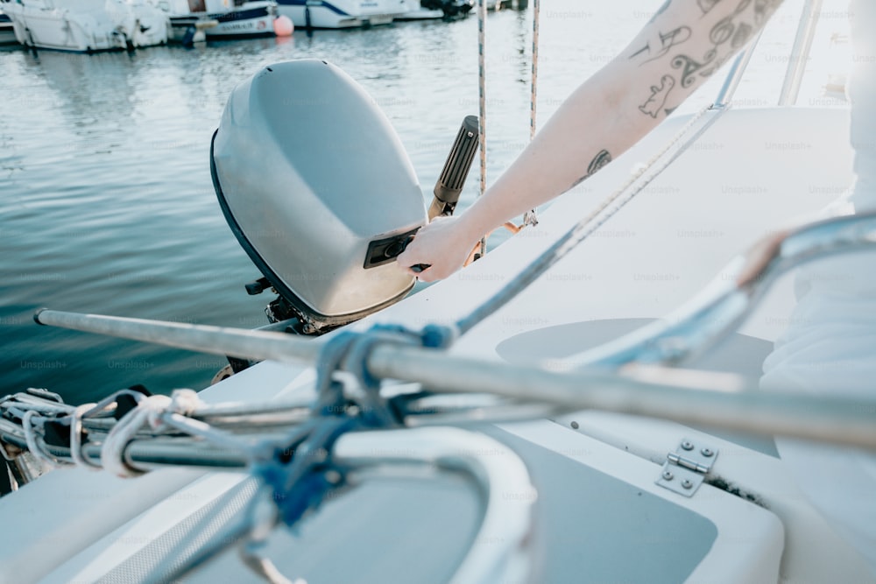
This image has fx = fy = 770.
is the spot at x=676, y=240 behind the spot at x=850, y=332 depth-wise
yes
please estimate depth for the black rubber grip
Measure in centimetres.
From where the picture was taken, the black rubber grip is about 99.8cm away.
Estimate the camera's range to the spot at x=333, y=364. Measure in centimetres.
From the lens, the spot at x=333, y=364 is about 30.8cm away.
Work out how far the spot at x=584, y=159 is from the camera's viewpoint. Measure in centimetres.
The spot at x=584, y=159 appears at a camera distance of 52.7cm.
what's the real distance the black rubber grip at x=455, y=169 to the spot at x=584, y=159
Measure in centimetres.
The black rubber grip at x=455, y=169 and the spot at x=584, y=159 are 48.3cm apart.
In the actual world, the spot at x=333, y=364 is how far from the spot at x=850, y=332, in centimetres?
The real-world distance between the spot at x=333, y=364 and the spot at x=850, y=332 is approximately 31.2cm.
